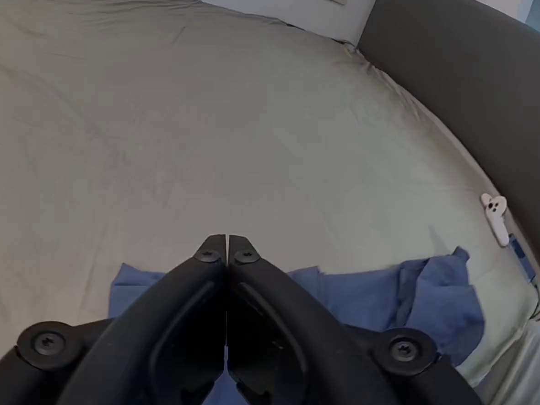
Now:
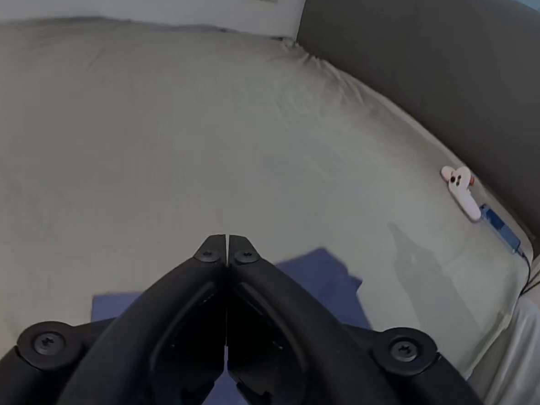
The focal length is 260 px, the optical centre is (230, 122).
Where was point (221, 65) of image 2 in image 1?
[295, 61]
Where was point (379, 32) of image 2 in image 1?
[441, 55]
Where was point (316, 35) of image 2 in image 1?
[378, 46]
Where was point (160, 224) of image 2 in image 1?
[269, 206]
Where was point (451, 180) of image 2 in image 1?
[489, 206]
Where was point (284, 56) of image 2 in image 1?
[349, 62]
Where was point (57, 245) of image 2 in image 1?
[172, 218]
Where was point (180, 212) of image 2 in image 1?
[284, 197]
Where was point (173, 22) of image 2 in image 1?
[242, 9]
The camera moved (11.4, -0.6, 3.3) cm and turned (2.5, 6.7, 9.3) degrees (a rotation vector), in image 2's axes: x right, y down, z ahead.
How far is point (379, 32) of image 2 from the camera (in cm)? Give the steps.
In image 1: (441, 55)
Lens distortion: too large to triangulate
Estimated depth ≈ 85.7 cm
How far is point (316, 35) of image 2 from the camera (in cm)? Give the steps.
In image 1: (378, 46)
Lens distortion: too large to triangulate
Estimated depth ≈ 124.7 cm
